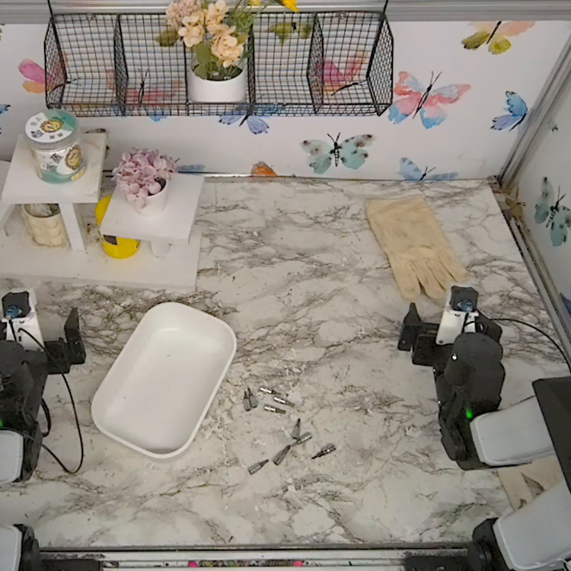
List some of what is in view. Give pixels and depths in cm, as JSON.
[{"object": "white stepped display shelf", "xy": [81, 229], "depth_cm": 104.8}, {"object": "pink flower pot", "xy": [142, 175], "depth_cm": 88.3}, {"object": "green lidded jar", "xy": [58, 156], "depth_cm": 86.5}, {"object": "beige work glove", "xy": [419, 258], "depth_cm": 109.3}, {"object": "beige jar under shelf", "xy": [46, 226], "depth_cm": 105.4}, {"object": "yellow round object", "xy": [121, 249], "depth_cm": 105.9}]
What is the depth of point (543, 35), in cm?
101.3
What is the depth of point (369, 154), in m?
1.212
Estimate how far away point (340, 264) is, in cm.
109.6
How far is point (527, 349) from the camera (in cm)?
98.2
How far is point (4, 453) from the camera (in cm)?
63.0
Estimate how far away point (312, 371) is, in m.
0.958
